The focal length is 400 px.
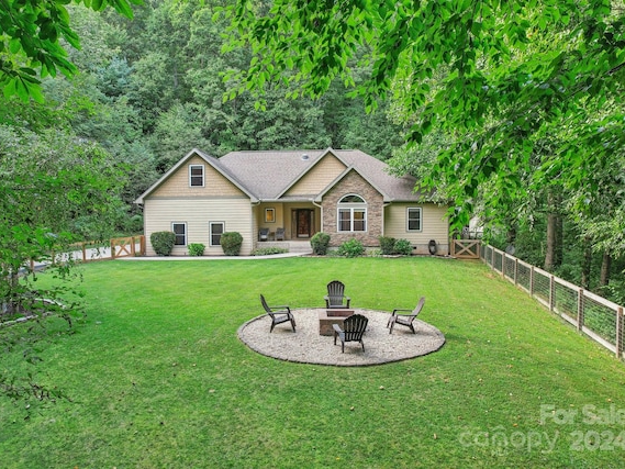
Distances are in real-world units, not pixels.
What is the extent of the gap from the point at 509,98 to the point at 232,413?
5.17 meters

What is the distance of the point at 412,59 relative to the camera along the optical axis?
14.0 feet

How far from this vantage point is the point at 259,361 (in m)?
7.55

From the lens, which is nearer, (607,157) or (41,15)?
(41,15)

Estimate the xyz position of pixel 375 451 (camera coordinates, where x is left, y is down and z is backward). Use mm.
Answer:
(-743, 2591, -4822)

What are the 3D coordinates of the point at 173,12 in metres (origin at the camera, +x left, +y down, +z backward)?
(1.68, -2.67, -4.80)

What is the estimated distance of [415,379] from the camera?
6.77 metres

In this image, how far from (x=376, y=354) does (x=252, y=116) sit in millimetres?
38758

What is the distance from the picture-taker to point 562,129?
22.2 ft

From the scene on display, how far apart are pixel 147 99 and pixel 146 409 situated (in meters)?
43.0

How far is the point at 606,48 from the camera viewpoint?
323 cm

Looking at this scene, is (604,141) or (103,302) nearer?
(604,141)

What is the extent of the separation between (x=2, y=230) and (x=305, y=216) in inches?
983

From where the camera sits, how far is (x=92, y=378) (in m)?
6.78

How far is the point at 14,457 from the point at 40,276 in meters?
13.3

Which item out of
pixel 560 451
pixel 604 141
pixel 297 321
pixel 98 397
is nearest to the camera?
pixel 604 141

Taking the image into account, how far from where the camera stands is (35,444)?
4.97m

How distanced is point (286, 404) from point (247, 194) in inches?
737

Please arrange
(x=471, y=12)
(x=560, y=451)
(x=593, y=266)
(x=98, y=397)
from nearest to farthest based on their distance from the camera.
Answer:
(x=471, y=12), (x=560, y=451), (x=98, y=397), (x=593, y=266)

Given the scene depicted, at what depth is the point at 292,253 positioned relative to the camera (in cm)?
2415

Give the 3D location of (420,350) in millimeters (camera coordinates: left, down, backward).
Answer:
(-2132, 2312, -8059)

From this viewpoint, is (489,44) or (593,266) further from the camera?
(593,266)

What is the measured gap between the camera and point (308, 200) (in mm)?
24814
